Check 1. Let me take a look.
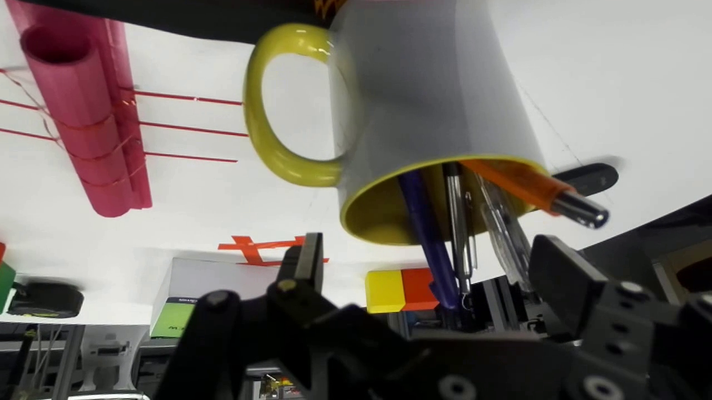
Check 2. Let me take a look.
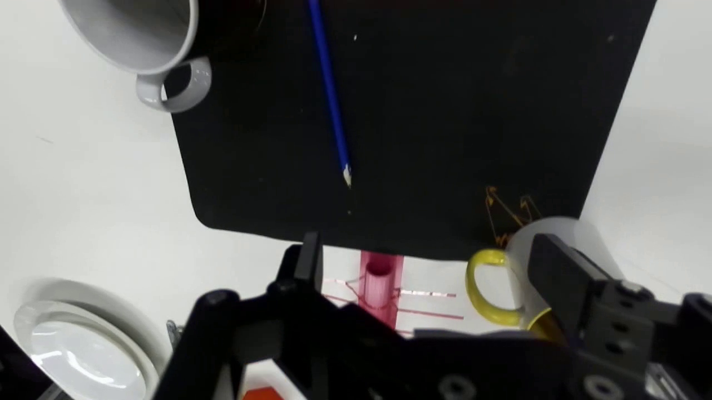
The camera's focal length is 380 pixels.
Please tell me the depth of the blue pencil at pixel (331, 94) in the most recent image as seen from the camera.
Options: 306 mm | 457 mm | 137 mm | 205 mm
306 mm
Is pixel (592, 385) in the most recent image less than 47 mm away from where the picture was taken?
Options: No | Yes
No
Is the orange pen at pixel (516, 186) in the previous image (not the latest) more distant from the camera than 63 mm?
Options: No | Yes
Yes
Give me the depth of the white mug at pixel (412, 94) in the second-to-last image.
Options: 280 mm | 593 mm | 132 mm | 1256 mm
132 mm
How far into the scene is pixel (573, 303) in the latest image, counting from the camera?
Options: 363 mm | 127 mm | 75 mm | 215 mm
127 mm
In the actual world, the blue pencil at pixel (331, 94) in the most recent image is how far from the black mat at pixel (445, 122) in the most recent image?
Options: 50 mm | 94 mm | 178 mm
94 mm
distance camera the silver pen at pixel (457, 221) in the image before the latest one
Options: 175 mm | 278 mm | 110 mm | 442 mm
175 mm
